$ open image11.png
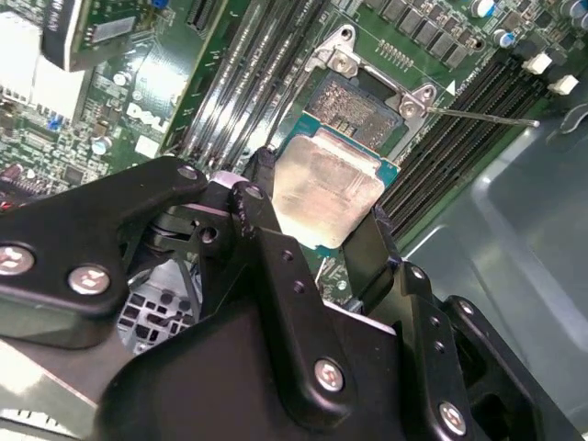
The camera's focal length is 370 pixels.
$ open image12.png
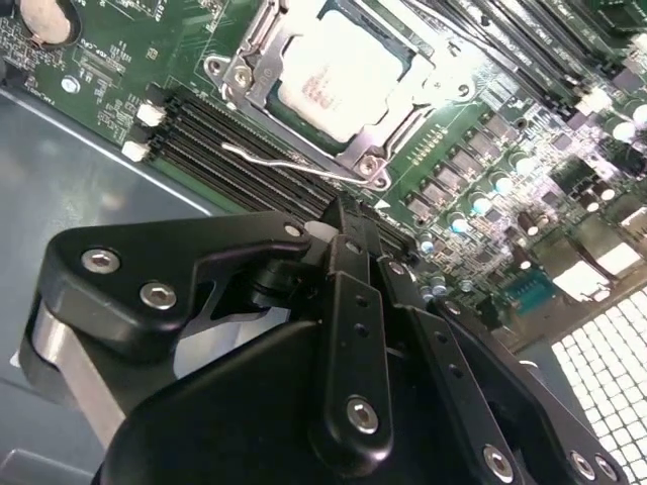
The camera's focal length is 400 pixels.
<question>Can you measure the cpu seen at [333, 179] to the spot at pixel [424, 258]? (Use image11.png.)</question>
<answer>About 13.4 centimeters, straight-line.</answer>
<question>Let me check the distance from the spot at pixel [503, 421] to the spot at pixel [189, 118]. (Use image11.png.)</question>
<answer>Somewhere around 18.9 centimeters.</answer>
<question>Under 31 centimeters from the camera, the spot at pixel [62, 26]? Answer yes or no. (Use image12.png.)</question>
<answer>Yes</answer>
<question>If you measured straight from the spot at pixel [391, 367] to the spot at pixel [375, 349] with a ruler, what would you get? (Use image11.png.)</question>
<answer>That's roughly 0.5 centimeters.</answer>
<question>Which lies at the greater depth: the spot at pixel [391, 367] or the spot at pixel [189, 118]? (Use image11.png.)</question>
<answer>The more distant is the spot at pixel [189, 118].</answer>
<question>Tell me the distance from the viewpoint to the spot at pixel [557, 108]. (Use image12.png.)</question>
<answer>Maybe 16.2 centimeters.</answer>
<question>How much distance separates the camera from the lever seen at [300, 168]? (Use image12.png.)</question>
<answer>The depth is 19.8 centimeters.</answer>
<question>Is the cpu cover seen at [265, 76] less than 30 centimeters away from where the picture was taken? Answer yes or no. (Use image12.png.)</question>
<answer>Yes</answer>
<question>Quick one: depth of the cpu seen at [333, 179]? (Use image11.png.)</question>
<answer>About 14.0 centimeters from the camera.</answer>
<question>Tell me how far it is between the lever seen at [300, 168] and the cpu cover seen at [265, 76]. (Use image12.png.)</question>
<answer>My estimate is 4.6 centimeters.</answer>
